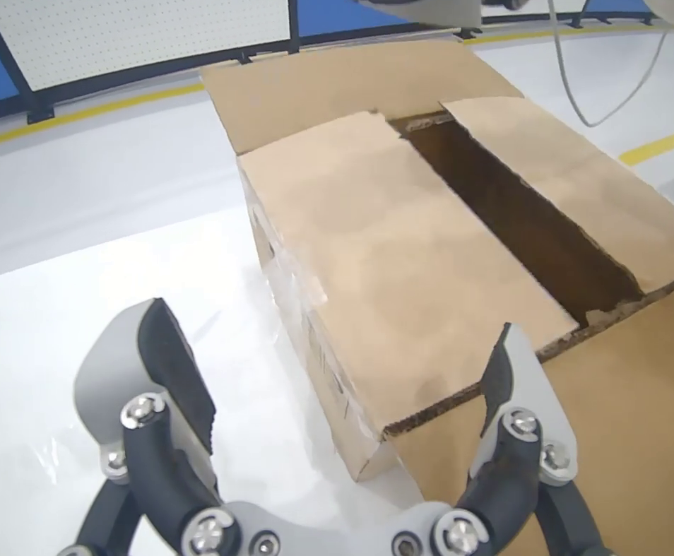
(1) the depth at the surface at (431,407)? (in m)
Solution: 0.152 m, roughly.
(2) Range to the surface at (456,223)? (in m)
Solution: That's 0.223 m.
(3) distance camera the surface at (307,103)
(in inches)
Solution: Estimated at 12.1 in.
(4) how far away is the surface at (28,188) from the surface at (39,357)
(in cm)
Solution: Estimated: 156.0 cm.
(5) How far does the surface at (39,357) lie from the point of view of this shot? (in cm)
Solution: The camera is 32.9 cm from the surface at (39,357).
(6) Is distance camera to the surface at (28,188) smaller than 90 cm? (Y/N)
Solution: N
